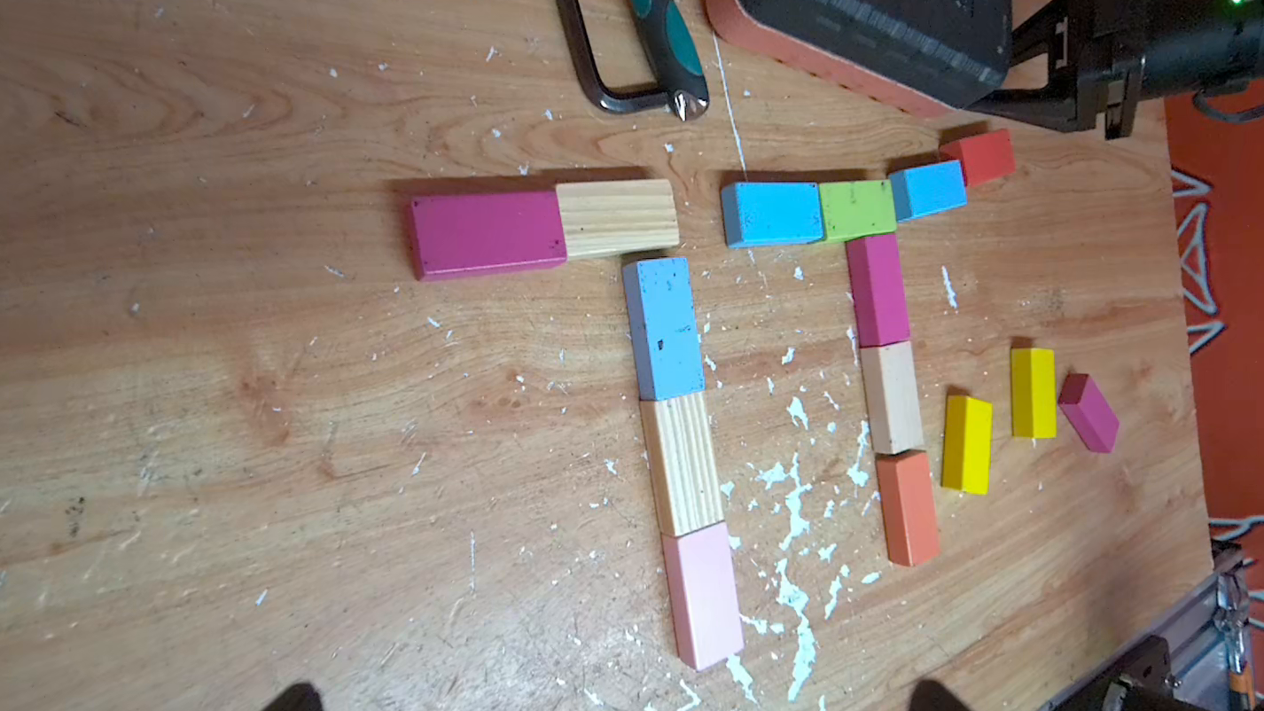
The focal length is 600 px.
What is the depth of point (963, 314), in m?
0.41
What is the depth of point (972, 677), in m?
0.40
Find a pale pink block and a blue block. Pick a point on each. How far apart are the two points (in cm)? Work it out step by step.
Pale pink block: pixel (696, 557), depth ≈ 28.0 cm
Blue block: pixel (654, 279), depth ≈ 27.2 cm
Offset in the image plane ≈ 12.3 cm
Depth offset = 28.0 - 27.2 = 0.8 cm
Distance = sqrt(offset in the image plane^2 + depth offset^2) = sqrt(12.3^2 + 0.8^2) = 12.3 cm
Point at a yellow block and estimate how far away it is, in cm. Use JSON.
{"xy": [968, 412], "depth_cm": 38.2}
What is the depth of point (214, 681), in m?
0.20
